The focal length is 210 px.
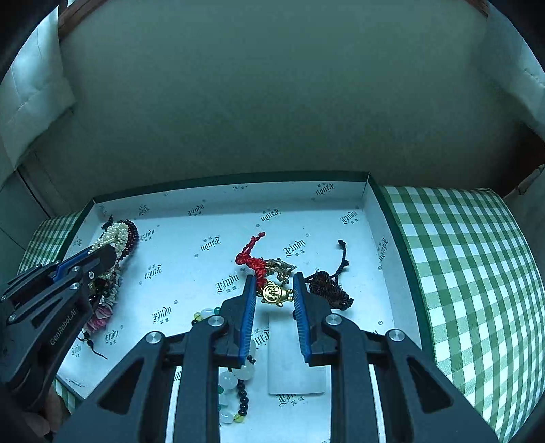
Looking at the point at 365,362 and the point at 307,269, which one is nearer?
the point at 365,362

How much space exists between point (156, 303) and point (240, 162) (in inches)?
6.84

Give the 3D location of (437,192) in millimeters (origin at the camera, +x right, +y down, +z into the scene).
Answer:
(207, -48, 206)

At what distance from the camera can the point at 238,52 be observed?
0.142 m

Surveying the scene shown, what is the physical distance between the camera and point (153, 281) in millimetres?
154

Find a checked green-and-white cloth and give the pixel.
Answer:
[470,272]

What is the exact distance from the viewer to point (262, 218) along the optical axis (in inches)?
7.52

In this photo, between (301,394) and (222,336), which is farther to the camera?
(301,394)

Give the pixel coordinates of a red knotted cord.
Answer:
(257, 265)

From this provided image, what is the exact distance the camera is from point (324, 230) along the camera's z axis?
0.580 feet

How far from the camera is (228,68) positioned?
0.505 feet

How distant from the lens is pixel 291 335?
0.121 metres

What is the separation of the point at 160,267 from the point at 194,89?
0.177m

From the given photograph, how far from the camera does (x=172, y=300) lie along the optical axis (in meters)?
0.142

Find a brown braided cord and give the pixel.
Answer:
[327, 286]

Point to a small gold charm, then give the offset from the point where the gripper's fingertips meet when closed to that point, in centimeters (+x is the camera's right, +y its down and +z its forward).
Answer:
(272, 293), offset (-0.3, 0.1, -0.7)

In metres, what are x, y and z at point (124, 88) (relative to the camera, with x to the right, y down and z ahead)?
(-0.171, -0.160, 0.147)

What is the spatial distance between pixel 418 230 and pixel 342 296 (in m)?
0.115

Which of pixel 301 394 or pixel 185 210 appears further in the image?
pixel 185 210

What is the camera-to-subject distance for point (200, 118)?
192 mm

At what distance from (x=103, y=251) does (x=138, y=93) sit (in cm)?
17.4
